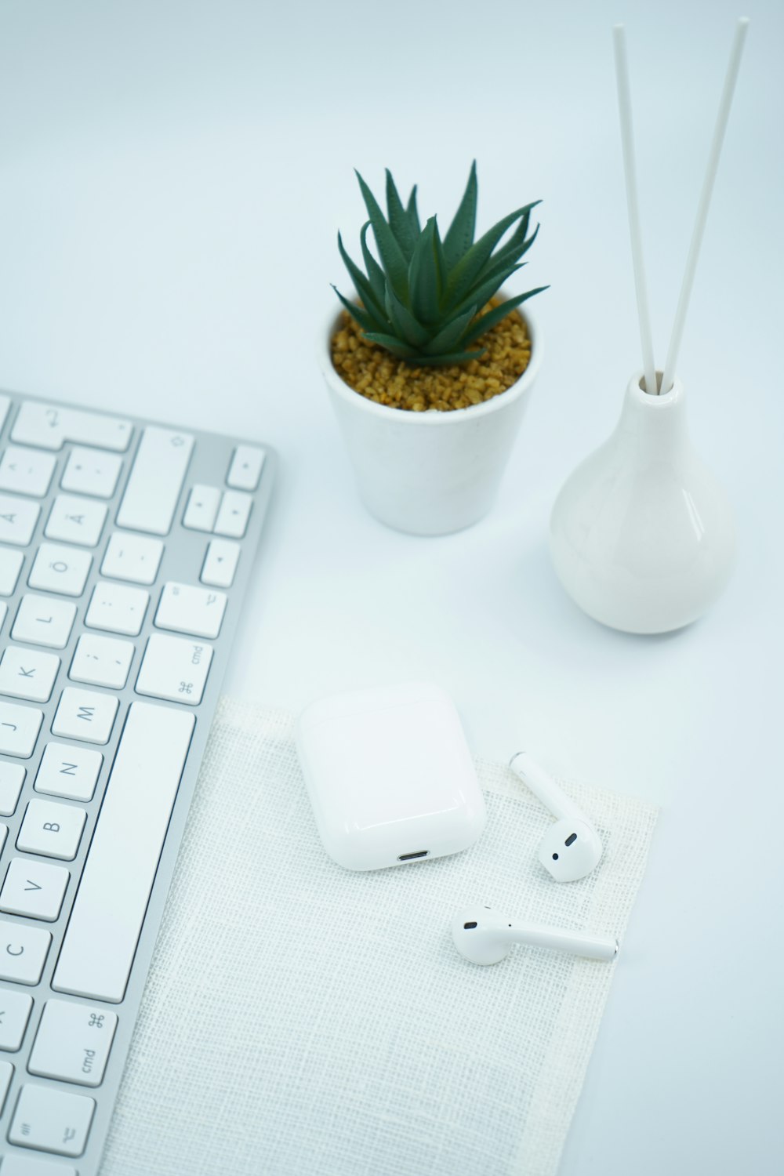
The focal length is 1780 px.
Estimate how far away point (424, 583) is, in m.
0.552
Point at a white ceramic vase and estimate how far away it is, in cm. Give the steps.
Location: (644, 524)
Edges: (637, 632), (640, 373)
Span in the image = √((640 - 637)² + (632 - 373)²) = 259 px
True span ≈ 7.3 cm
Distance = focal length · true span / span in the image = 1780 · 7.3 / 259 = 50.2 cm
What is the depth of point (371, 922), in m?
0.484
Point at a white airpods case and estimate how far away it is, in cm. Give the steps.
Location: (390, 776)
Edges: (332, 696), (444, 854)
Span in the image = √((444 - 332)² + (854 - 696)²) = 194 px
True span ≈ 5.3 cm
Distance = focal length · true span / span in the image = 1780 · 5.3 / 194 = 48.6 cm
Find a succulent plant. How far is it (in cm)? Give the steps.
Location: (433, 277)
Edges: (354, 317), (537, 225)
Span in the image = √((537 - 354)² + (317 - 225)²) = 205 px
True span ≈ 5.8 cm
Distance = focal length · true span / span in the image = 1780 · 5.8 / 205 = 50.4 cm
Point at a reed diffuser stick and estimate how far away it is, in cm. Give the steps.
Location: (703, 200)
Edges: (664, 390), (745, 16)
Span in the image = √((745 - 664)² + (390 - 16)²) = 383 px
True span ≈ 9.4 cm
Distance = focal length · true span / span in the image = 1780 · 9.4 / 383 = 43.7 cm
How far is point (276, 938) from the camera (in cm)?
48.2
